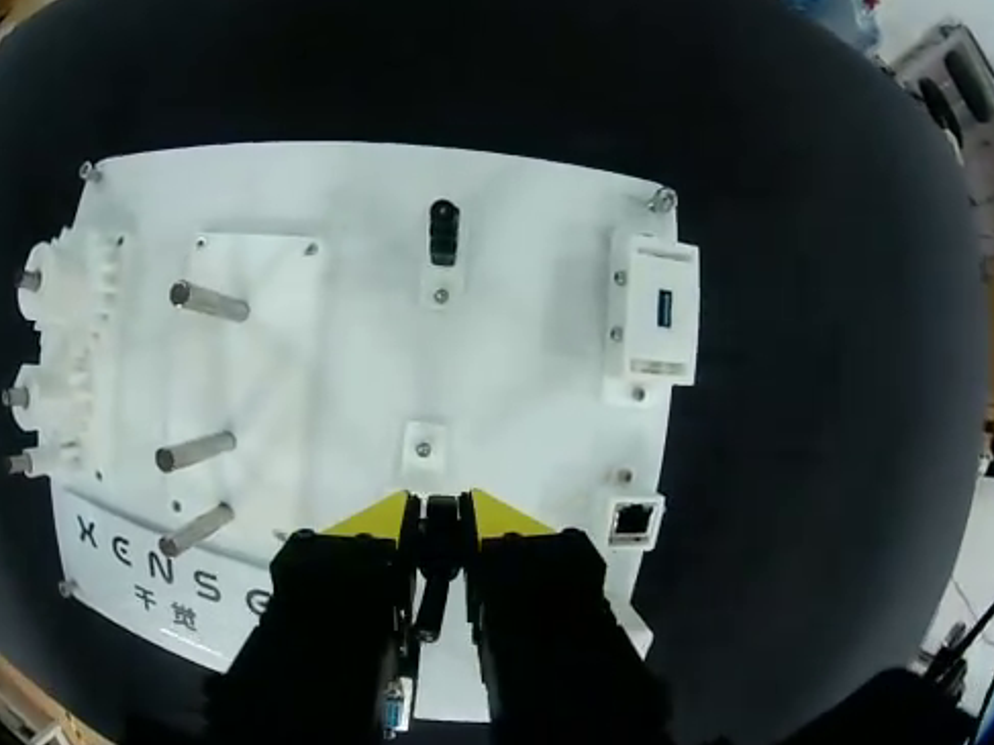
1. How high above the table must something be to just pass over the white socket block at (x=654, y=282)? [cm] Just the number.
2.8
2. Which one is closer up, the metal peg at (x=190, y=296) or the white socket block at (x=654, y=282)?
metal peg
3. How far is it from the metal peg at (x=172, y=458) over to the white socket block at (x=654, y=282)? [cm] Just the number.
16.3
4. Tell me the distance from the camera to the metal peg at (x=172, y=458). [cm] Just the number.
10.5
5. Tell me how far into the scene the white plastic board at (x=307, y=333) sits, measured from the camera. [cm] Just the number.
15.0
